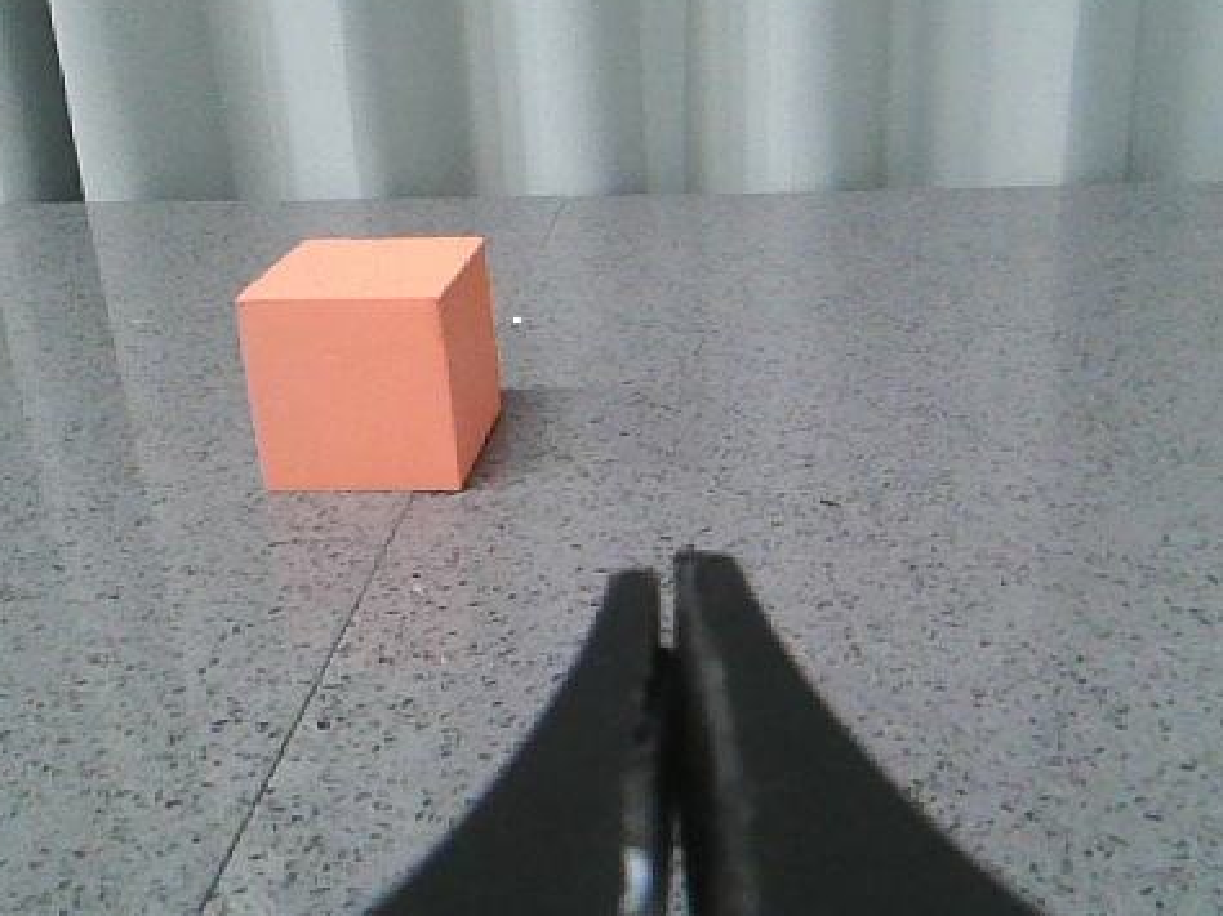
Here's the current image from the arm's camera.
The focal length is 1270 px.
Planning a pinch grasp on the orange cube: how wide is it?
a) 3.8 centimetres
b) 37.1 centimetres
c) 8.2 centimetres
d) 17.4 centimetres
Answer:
c
